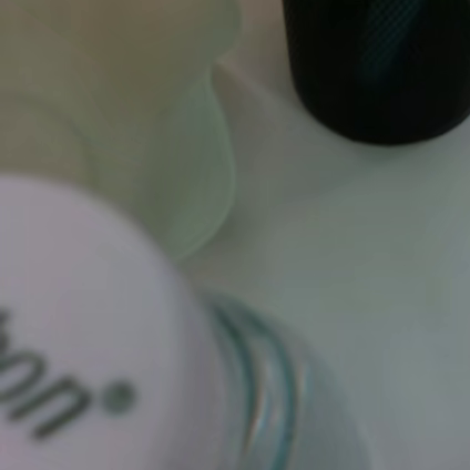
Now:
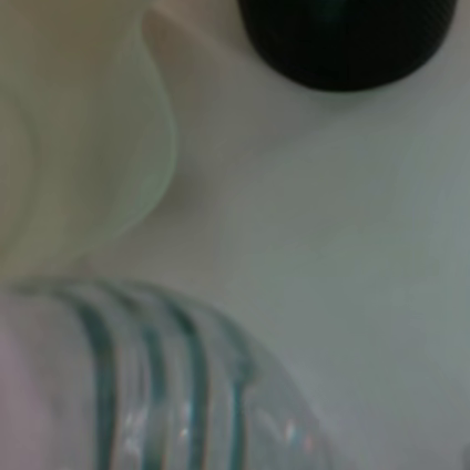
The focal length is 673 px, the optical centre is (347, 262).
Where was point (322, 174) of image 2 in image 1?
[357, 220]
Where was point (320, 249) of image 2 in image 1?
[352, 290]
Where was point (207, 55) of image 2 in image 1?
[258, 104]
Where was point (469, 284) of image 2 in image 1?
out of view
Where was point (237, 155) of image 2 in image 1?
[279, 197]
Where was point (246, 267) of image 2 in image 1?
[281, 302]
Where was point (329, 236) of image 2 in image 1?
[361, 278]
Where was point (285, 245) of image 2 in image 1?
[319, 284]
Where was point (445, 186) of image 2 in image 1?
out of view
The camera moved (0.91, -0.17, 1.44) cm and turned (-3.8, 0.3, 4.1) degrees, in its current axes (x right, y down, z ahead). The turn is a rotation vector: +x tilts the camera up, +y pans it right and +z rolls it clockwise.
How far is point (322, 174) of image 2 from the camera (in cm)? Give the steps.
Match in image 1: (357, 220)
Lens distortion: small
Without the rotation = (357, 220) rotated by (3.8, -0.3, -4.1) degrees = (349, 174)
Shift in x = 349 − 322 = 27 px
Pixels from centre = 349 − 347 = 2 px
Depth = (focal length × move right − pixels from centre × move ahead) ÷ shift = (673 × 0.91 − 2 × 1.44) ÷ 27 = (612.43 − 2.88) ÷ 27 = 609.55 ÷ 27 = 22.6 cm
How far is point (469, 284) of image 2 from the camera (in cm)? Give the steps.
Match in image 1: out of view, so can't triangulate
Depth by eye ≈ 21.6 cm
